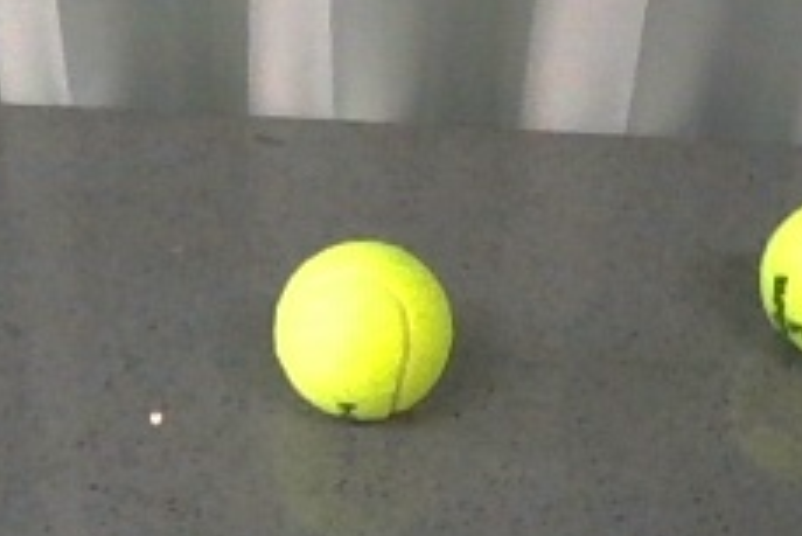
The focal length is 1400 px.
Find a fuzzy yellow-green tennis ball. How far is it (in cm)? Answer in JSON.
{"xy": [362, 327], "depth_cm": 51.0}
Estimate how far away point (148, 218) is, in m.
0.656
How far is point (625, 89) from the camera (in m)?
0.734
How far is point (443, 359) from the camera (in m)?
0.532
